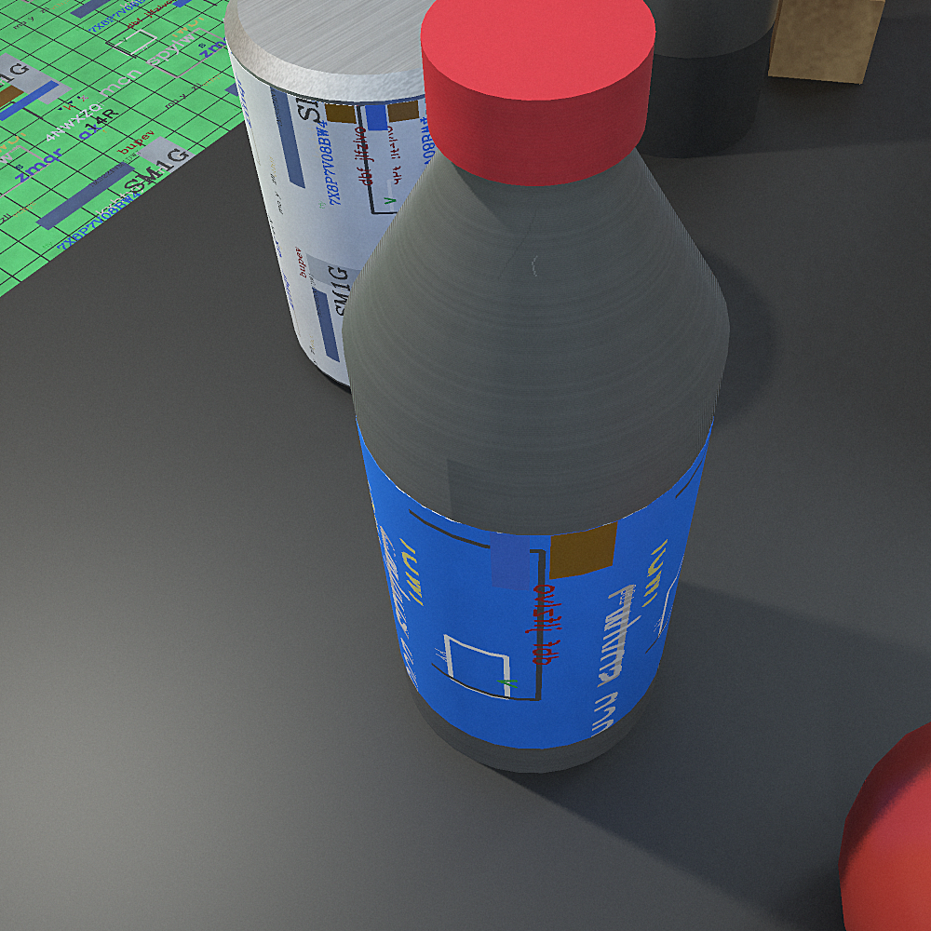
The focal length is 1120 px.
Query: distance camera the surface at x=690, y=88
Tell me briefly.
Result: That's 14.6 in.
Query: distance camera the bottle at x=534, y=384
Tell me briefly.
Result: That's 6.3 in.
Query: distance camera the surface at x=524, y=789
Tell me briefly.
Result: That's 10.3 in.
